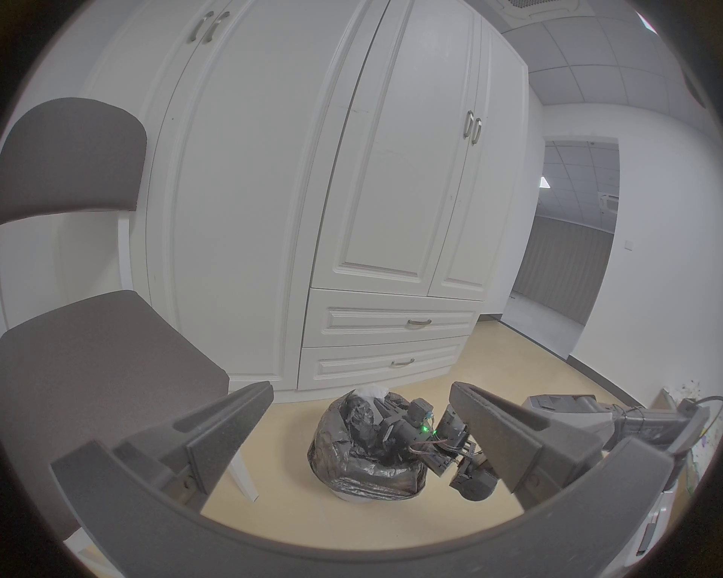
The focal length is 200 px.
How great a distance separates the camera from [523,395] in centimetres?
85.7

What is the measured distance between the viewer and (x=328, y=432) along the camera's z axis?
327 mm

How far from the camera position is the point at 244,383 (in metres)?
0.50

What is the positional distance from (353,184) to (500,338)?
1.95 metres

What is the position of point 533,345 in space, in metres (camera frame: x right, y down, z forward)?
(1.834, 0.596, 1.611)

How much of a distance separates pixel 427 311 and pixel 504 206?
0.55 meters

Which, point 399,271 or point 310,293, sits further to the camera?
point 399,271

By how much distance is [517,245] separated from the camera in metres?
1.75

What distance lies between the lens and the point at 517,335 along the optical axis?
179.8cm

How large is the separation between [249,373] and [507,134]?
1256 mm

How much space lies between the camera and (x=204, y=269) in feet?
1.18

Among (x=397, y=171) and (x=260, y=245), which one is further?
(x=397, y=171)

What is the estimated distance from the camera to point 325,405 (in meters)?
0.64

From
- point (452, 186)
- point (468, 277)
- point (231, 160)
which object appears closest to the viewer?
point (231, 160)

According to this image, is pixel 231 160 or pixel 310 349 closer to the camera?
pixel 231 160

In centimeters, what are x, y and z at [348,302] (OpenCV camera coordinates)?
(-3.4, 3.7, 53.7)

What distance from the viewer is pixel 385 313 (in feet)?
1.98

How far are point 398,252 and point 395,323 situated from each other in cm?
23.8

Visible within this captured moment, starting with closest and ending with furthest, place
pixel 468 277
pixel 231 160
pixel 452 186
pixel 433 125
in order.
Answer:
1. pixel 231 160
2. pixel 433 125
3. pixel 452 186
4. pixel 468 277

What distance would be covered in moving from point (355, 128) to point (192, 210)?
0.40 metres

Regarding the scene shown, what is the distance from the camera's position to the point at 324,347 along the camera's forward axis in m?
0.56

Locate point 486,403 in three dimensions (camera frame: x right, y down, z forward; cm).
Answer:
(5.2, 4.7, 6.5)

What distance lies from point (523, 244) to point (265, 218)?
2553mm
